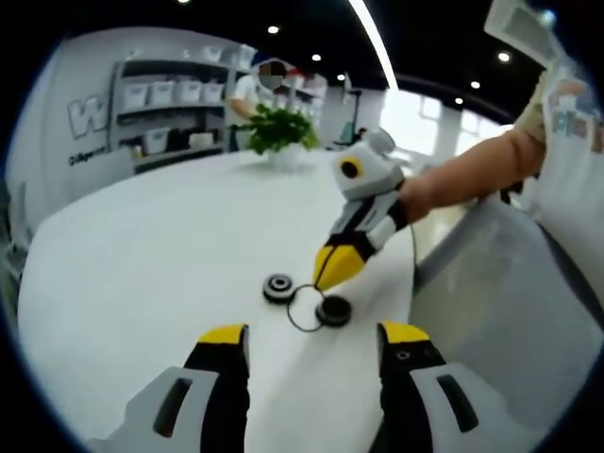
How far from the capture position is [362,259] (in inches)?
7.36

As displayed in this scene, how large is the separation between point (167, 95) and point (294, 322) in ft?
7.385

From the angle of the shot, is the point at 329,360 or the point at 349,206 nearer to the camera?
the point at 329,360

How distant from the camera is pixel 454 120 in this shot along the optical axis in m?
3.364

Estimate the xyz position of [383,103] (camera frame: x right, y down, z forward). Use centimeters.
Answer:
(183.1, -320.8, 397.9)

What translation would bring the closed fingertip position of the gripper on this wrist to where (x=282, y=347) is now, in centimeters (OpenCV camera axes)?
(-3.2, 6.1, 7.0)

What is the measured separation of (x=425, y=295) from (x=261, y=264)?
0.291 metres

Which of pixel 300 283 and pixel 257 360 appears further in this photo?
pixel 300 283

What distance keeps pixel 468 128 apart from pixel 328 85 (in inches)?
145.30

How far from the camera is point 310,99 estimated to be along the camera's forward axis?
11.455 feet

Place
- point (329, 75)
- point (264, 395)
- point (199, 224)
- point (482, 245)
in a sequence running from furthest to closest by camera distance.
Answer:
point (329, 75) > point (199, 224) > point (482, 245) > point (264, 395)

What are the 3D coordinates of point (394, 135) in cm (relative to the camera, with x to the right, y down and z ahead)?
(208.3, -238.4, 418.1)

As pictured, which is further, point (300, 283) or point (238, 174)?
point (238, 174)

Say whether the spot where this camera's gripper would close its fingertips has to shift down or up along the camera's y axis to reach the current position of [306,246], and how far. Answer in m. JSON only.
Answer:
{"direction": "up", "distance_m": 0.035}

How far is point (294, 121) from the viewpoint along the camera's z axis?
0.744m

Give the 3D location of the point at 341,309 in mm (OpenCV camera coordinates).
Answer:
(37, 87, 218)

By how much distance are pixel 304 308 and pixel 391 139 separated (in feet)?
0.746

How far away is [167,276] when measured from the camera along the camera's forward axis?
243 millimetres

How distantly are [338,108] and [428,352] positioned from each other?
5.292m

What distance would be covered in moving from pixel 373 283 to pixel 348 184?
0.152 metres

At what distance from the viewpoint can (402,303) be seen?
0.832 feet

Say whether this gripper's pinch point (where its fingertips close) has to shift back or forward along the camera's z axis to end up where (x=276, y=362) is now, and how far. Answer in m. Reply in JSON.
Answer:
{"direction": "forward", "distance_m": 0.053}

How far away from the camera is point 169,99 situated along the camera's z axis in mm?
1298

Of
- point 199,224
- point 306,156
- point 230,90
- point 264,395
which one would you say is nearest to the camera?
point 264,395

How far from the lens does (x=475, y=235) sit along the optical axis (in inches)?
9.46

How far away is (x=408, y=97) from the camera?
3.661m

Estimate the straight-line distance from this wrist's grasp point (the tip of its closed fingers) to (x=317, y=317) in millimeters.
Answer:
112
